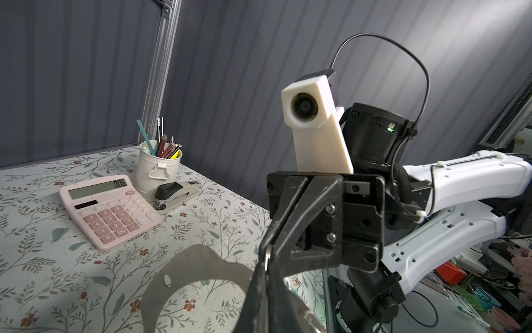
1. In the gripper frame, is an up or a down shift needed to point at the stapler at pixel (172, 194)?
You'd move down.
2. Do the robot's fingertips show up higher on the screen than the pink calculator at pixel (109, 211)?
No.
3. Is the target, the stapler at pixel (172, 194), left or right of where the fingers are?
For the stapler at pixel (172, 194), it's left.
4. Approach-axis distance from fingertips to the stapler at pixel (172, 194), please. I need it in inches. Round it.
12 inches more.
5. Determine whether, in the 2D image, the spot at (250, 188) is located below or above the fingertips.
In the 2D image, the spot at (250, 188) is above the fingertips.
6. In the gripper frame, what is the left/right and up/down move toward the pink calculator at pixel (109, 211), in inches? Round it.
Move 12 inches left and 6 inches down.
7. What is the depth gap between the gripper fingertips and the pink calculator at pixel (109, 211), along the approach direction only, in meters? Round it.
0.23 meters.
